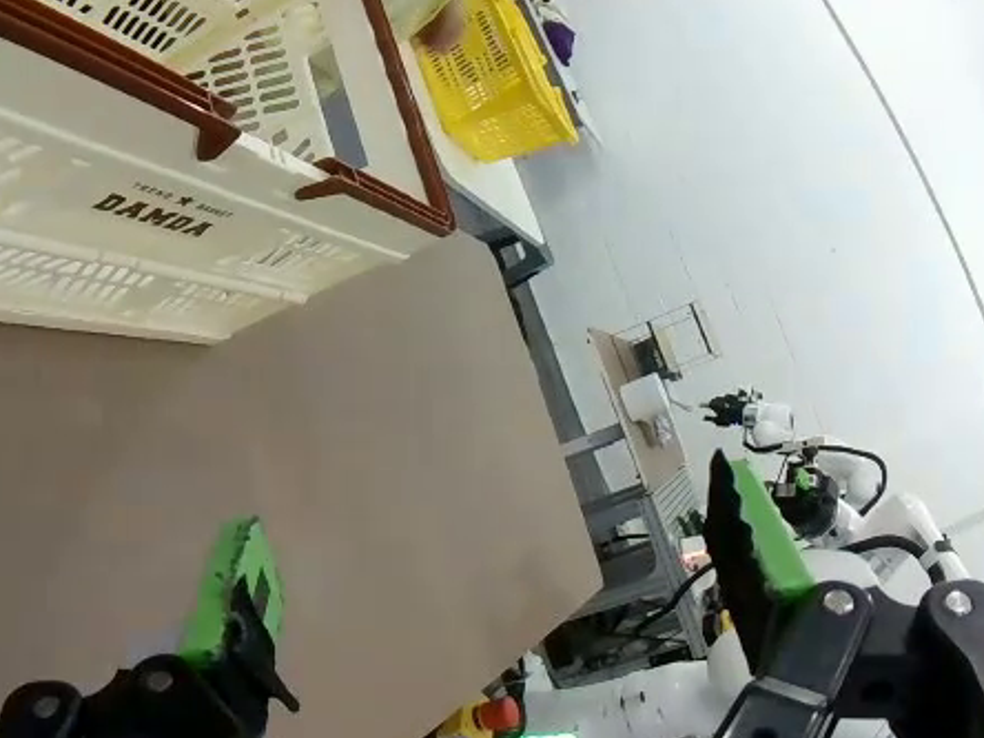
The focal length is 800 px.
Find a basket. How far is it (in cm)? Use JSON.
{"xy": [501, 109], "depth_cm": 144.9}
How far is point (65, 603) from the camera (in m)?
0.365
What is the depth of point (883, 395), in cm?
388.4
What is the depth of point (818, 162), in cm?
407.2
